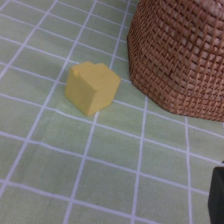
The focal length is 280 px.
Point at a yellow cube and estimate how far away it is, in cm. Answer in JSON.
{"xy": [92, 87], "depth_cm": 24.5}
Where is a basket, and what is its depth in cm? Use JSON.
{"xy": [223, 62], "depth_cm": 26.2}
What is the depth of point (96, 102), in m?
0.259
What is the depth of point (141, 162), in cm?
25.2
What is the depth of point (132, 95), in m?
0.310
